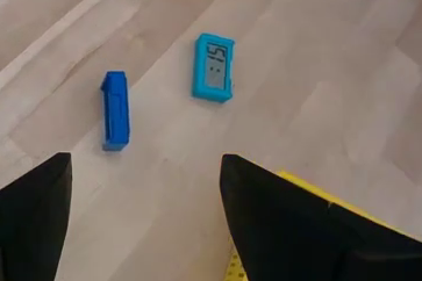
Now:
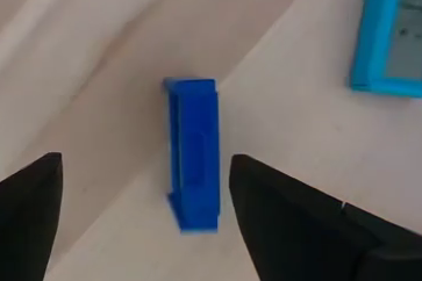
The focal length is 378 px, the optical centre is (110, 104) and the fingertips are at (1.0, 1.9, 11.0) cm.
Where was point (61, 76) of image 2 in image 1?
[47, 80]
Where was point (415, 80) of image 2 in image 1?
[220, 89]
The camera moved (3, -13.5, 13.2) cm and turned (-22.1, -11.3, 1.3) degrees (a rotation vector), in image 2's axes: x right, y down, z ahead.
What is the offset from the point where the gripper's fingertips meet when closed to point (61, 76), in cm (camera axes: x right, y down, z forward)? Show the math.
Same point in image 1: (47, 80)
Lens distortion: small
Without the rotation = (47, 80) rotated by (22.1, 11.3, -1.3) degrees = (118, -76)
Disparity in y = -76 - 76 = -152 px
Pixels from centre = -76 - 104 = -180 px
Depth = (focal length * move down - pixels from centre * move ahead) / disparity = (378 * (-13.5) - (-180) * 13.2) / (-152) = (-5103 - (-2376)) / (-152) = -2727 / (-152) = 17.9 cm
Right of the camera = (x - centre x) * depth / focal length = (61 - 110) * 17.9 / 378 = -2.3 cm
Down from the camera = (y - centre y) * depth / focal length = (76 - 104) * 17.9 / 378 = -1.3 cm
Offset = (right, down, depth) - fingertips = (-2.3, -1.3, 17.9) - (1.0, 1.9, 11.0) = (-3.3, -3.2, 6.9) cm
Is that point where the fingertips would close? no
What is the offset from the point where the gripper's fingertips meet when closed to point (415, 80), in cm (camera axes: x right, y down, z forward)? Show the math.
Same point in image 1: (220, 89)
Lens distortion: small
Without the rotation = (220, 89) rotated by (22.1, 11.3, -1.3) degrees = (322, -81)
Disparity in y = -81 - 80 = -161 px
Pixels from centre = -81 - 104 = -185 px
Depth = (focal length * move down - pixels from centre * move ahead) / disparity = (378 * (-13.5) - (-185) * 13.2) / (-161) = (-5103 - (-2442)) / (-161) = -2661 / (-161) = 16.5 cm
Right of the camera ≈ 13.5 cm
Down from the camera ≈ -1.0 cm
Offset = (right, down, depth) - fingertips = (13.5, -1.0, 16.5) - (1.0, 1.9, 11.0) = (12.5, -2.9, 5.5) cm
Is that point where the fingertips would close? no
